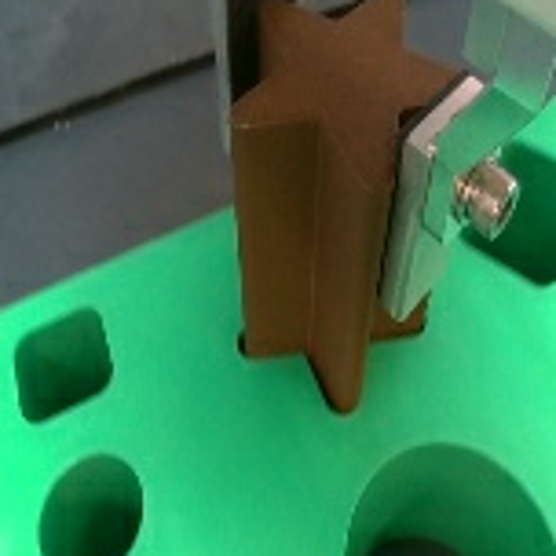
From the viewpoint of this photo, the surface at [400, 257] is 0.121 meters away.
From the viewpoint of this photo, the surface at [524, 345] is 0.165 meters away.
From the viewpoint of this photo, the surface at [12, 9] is 0.300 meters away.
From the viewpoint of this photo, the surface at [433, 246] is 0.122 meters away.
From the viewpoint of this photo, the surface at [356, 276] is 0.125 meters away.
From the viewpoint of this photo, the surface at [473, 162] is 0.102 meters away.
